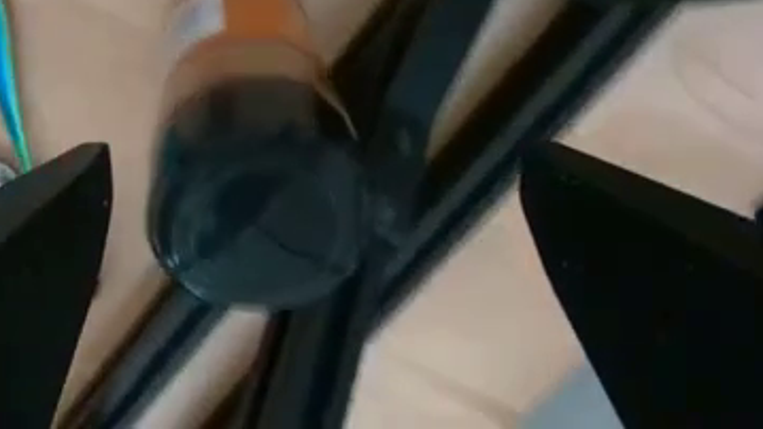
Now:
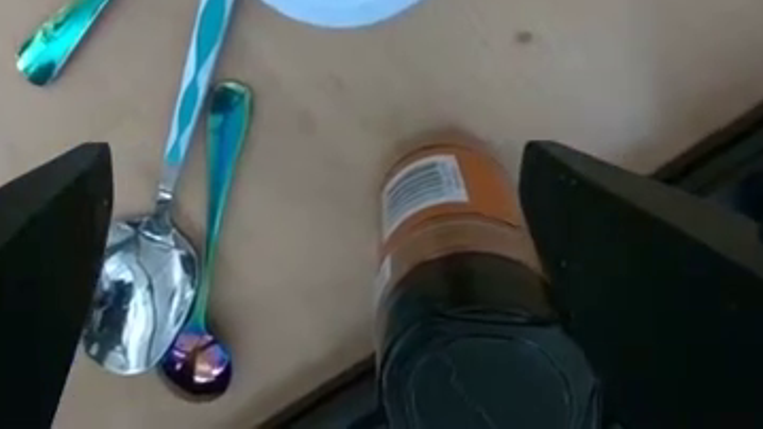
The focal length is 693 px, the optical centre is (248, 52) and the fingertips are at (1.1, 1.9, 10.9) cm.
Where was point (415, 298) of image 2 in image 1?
[178, 144]
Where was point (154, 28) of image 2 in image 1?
out of view
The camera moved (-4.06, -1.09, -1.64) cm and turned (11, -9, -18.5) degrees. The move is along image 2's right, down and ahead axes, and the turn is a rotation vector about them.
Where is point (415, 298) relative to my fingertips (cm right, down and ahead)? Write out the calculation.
In image 1: (178, 144)
Lens distortion: small
With the camera's turn undone = (178, 144) rotated by (-11, 9, 18.5) degrees = (236, 271)
Parallax in x = 236 - 415 = -179 px
Pixels from centre = 236 - 248 = -12 px
Depth = (focal length * move right - pixels from centre * move ahead) / parallax = (693 * (-4.06) - (-12) * (-1.64)) / (-179) = (-2813.58 - 19.68) / (-179) = -2833.26 / (-179) = 15.8 cm
Right of the camera = (x - centre x) * depth / focal length = (415 - 248) * 15.8 / 693 = 3.8 cm
Down from the camera = (y - centre y) * depth / focal length = (298 - 52) * 15.8 / 693 = 5.6 cm
From the fingertips = (right, down, depth) - fingertips = (3.8, 5.6, 15.8) - (1.1, 1.9, 10.9) = (2.7, 3.7, 4.9) cm
Between the fingers? no
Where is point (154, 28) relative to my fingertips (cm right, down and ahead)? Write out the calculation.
In image 1: out of view, so can't triangulate
Depth ~ 24.5 cm
Right of the camera = (x - centre x) * depth / focal length = (154 - 248) * 24.5 / 693 = -3.3 cm
Down from the camera = (y - centre y) * depth / focal length = (28 - 52) * 24.5 / 693 = -0.8 cm
From the fingertips = (right, down, depth) - fingertips = (-3.3, -0.8, 24.5) - (1.1, 1.9, 10.9) = (-4.4, -2.7, 13.6) cm
Between the fingers? no
